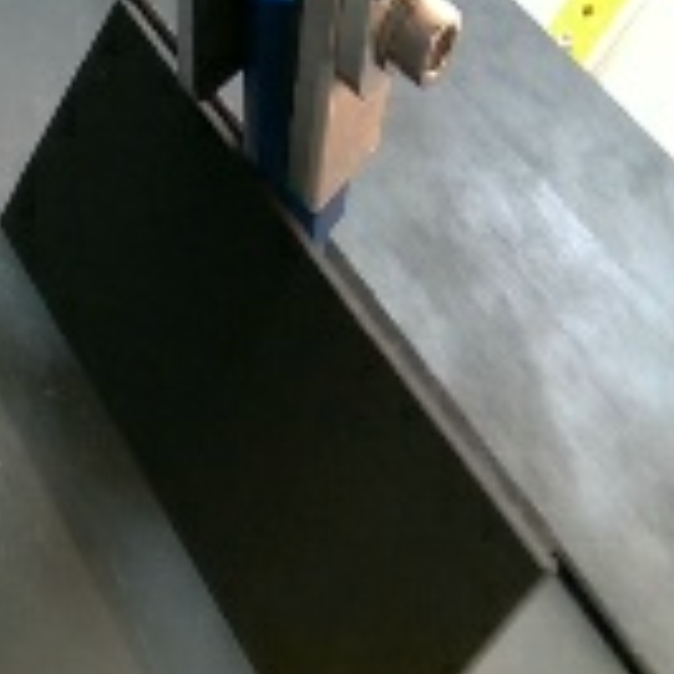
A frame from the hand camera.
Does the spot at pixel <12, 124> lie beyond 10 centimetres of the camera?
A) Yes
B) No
A) Yes
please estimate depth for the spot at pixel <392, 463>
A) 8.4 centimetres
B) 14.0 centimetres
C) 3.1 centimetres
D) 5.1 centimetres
B) 14.0 centimetres
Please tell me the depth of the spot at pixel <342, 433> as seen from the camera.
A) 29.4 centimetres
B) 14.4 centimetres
B) 14.4 centimetres
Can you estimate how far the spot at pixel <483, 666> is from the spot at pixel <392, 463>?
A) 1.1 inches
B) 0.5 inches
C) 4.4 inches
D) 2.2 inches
C) 4.4 inches
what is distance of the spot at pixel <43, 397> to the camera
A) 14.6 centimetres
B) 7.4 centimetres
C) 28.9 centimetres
A) 14.6 centimetres
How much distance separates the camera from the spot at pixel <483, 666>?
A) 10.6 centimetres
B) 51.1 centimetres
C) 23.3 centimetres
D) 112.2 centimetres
C) 23.3 centimetres
